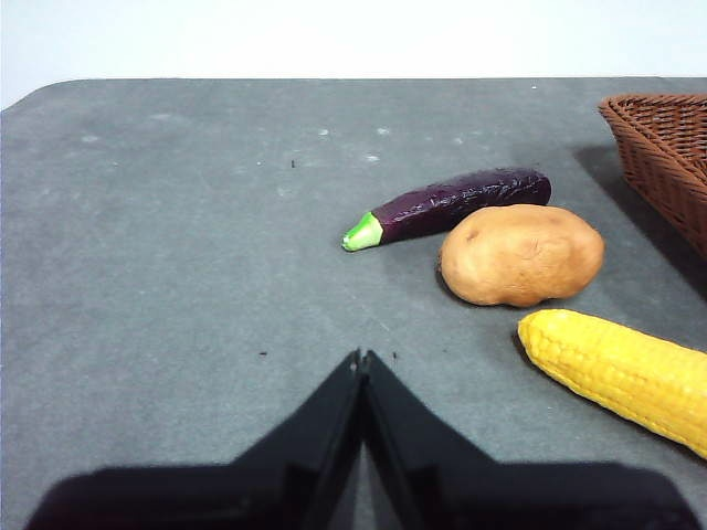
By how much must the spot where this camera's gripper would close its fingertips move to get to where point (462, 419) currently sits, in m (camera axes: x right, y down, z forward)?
(0.049, 0.048, 0.113)

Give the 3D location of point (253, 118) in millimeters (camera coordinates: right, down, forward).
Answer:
(-126, -171, 582)

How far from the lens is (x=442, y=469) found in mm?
57

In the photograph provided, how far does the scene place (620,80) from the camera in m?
0.714

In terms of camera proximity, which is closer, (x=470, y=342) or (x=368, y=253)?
(x=470, y=342)

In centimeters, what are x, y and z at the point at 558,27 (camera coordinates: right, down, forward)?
(26.7, -32.5, 68.6)

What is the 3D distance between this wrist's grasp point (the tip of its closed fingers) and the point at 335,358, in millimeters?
147

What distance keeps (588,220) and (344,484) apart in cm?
36.3

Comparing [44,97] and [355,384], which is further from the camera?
[44,97]

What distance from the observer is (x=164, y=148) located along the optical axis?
0.507m

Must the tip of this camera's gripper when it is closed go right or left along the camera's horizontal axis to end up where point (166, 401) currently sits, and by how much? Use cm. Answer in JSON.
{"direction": "left", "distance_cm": 9.8}

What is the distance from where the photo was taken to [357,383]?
0.363ft

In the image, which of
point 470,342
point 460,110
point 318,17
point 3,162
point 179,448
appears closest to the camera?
point 179,448

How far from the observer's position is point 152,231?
381 mm

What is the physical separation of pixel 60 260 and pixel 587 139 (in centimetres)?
50.6

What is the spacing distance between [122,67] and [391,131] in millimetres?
406

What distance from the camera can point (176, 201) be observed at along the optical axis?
1.374 feet

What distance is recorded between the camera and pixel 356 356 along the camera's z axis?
13.0cm

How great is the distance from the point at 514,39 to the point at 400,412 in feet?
2.351

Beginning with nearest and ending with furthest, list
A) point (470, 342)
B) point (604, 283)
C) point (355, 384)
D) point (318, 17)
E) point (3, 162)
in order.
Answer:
point (355, 384) < point (470, 342) < point (604, 283) < point (3, 162) < point (318, 17)

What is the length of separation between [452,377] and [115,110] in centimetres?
52.8

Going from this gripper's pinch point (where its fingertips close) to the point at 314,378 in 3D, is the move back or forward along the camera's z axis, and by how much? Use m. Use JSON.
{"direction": "forward", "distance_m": 0.133}

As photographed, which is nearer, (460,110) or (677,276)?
(677,276)

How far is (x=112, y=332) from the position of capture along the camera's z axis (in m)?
0.291

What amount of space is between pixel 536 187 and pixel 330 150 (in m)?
0.215

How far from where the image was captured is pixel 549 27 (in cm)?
68.6

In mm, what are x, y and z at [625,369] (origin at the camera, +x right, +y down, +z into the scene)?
(120, 47, 230)
